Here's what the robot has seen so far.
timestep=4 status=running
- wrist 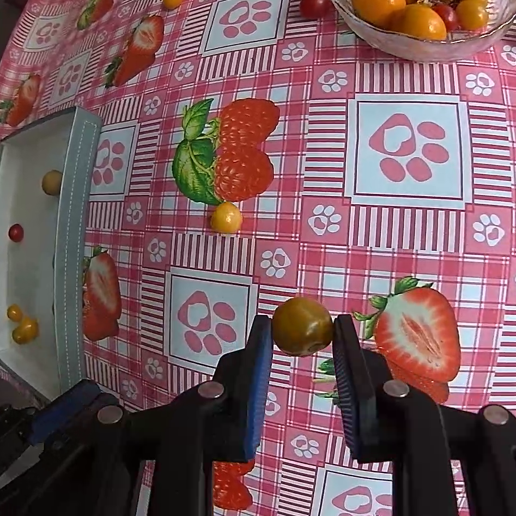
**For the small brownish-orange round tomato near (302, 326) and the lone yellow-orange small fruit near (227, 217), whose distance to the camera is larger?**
The lone yellow-orange small fruit.

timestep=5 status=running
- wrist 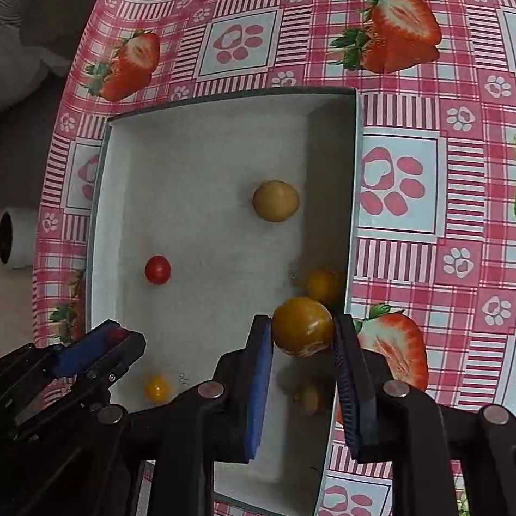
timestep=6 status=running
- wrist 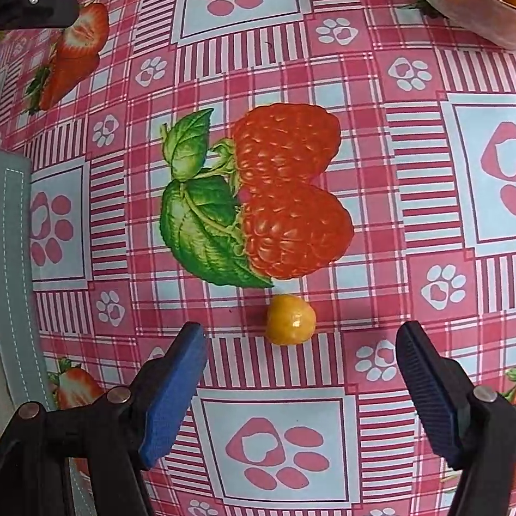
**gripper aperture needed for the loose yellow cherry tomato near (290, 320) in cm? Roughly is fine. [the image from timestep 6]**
2 cm.

